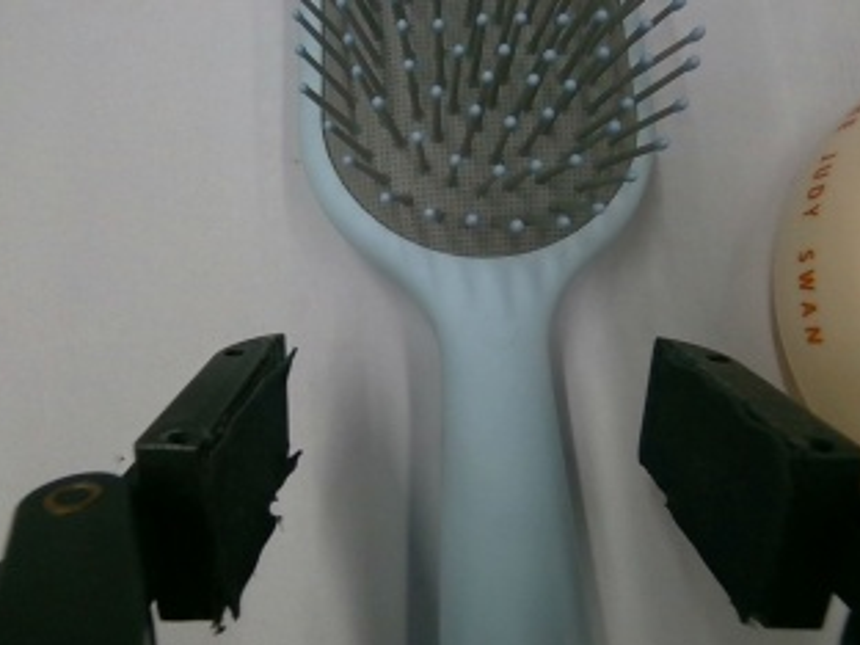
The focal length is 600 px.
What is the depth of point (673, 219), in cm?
13.3
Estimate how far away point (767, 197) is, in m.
0.135
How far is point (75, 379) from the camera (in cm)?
12.6
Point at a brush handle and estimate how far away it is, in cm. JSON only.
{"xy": [511, 582], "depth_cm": 10.3}
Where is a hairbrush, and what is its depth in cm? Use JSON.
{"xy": [478, 117], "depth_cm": 9.3}
